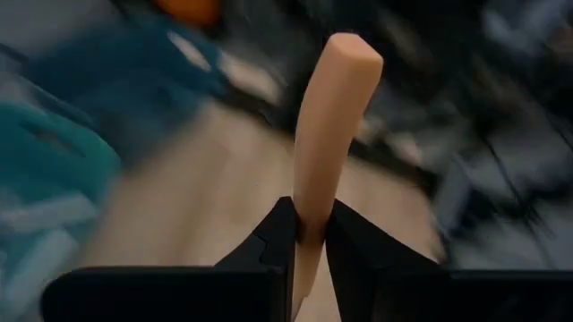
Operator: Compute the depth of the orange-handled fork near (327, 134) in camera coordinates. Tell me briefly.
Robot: 3.1in, roughly.
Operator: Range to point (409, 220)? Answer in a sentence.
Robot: It's 23.9in away.
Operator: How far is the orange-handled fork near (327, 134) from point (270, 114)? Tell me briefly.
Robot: Approximately 23.3in.
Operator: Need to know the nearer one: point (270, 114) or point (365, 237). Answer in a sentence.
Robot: Pretty sure it's point (365, 237).
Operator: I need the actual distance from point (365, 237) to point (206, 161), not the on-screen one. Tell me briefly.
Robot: 18.9in
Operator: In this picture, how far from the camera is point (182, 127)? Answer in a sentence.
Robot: The depth is 21.6in.
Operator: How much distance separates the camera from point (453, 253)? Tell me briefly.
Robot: Estimated at 23.3in.
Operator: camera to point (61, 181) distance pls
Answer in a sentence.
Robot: It's about 14.7in away.
